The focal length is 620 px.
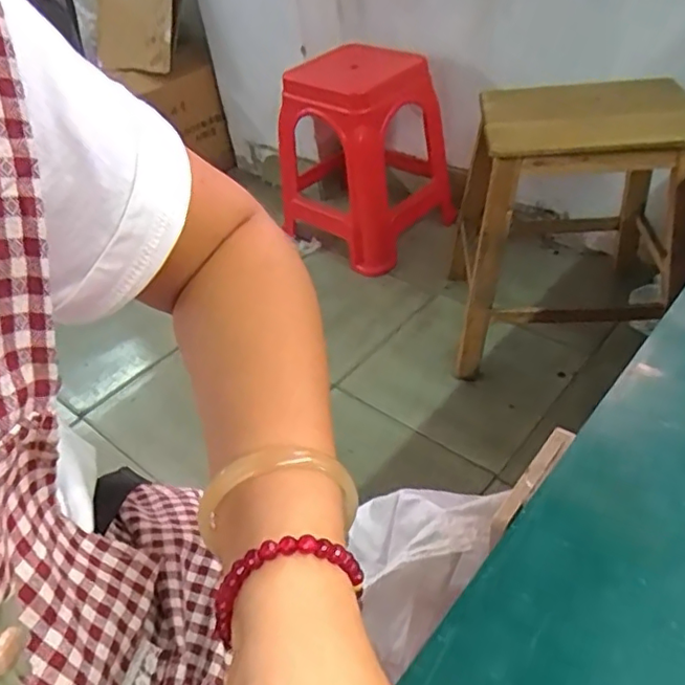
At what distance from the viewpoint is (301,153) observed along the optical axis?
6.171 ft

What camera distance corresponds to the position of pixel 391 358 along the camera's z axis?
136.2 centimetres

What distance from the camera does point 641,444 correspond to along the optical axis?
0.313 m

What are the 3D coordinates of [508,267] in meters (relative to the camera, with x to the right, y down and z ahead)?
(0.422, -0.190, 1.568)

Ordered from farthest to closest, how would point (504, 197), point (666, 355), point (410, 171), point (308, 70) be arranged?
point (410, 171)
point (308, 70)
point (504, 197)
point (666, 355)

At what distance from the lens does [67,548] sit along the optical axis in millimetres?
262

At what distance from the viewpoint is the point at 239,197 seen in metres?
0.338

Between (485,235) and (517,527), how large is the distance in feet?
3.132

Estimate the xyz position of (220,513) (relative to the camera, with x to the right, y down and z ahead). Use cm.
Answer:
(-4.6, 6.5, 23.3)

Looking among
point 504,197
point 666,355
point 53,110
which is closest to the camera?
point 53,110

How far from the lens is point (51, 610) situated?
23.4 cm

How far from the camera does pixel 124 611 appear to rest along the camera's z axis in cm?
27.0

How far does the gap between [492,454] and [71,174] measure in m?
1.059

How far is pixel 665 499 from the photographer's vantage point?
293 millimetres

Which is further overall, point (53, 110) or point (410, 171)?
point (410, 171)

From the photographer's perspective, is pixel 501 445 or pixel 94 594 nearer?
pixel 94 594

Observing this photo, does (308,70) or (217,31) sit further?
(217,31)

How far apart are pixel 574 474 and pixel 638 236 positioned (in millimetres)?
1356

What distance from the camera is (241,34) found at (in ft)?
5.706

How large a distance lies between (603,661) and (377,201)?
4.576 ft

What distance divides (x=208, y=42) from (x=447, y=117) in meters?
0.769

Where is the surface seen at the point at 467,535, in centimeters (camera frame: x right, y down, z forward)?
(13.9, 21.5, 68.5)

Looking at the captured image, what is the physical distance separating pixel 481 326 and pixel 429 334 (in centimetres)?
21.2
